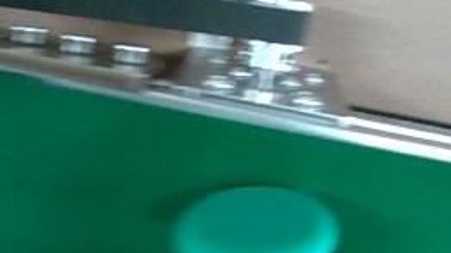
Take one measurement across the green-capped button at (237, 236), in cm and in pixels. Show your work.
Actual size ≈ 4.5 cm
Edges: (172, 236), (338, 236)
Apparent size = 338 − 172 = 166 px
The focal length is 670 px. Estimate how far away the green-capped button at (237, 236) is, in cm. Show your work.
Depth = focal length × actual size / apparent size = 670 × 4.5 / 166 = 18.2 cm
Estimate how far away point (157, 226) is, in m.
0.190
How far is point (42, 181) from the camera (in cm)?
19.0
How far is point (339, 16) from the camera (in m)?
0.230
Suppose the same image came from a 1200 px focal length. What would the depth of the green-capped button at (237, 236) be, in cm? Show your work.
Depth = focal length × actual size / apparent size = 1200 × 4.5 / 166 = 32.5 cm
